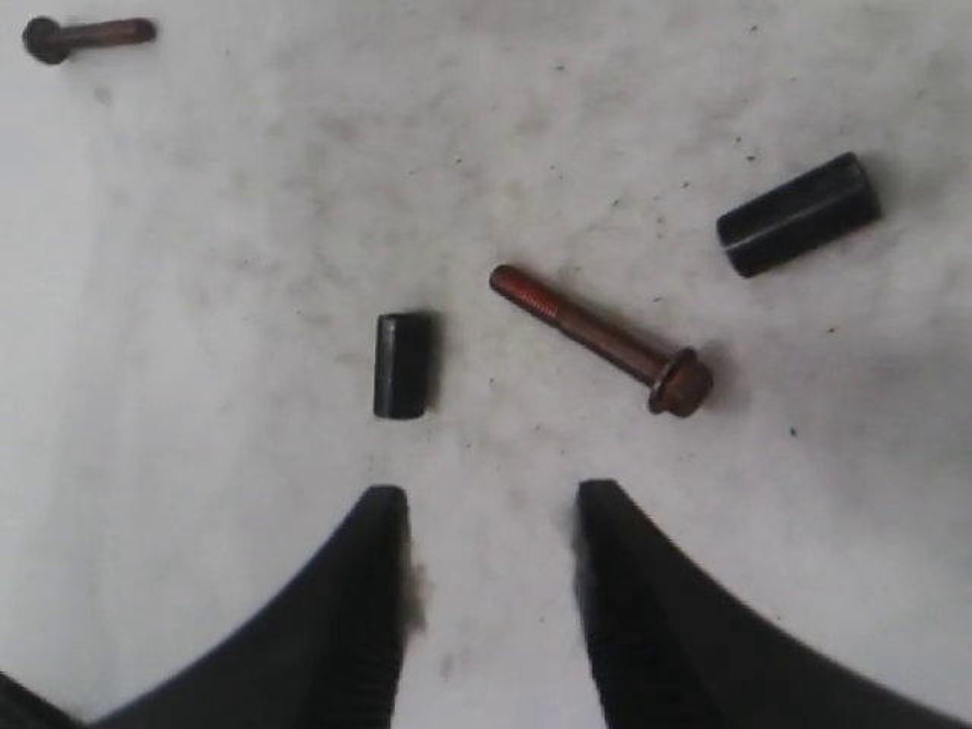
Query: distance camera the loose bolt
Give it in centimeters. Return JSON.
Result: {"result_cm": 21.4}
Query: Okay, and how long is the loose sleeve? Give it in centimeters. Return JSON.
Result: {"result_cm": 3.6}
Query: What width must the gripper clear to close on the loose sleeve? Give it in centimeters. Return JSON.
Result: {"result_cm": 1.9}
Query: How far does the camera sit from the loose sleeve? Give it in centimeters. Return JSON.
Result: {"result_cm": 24.9}
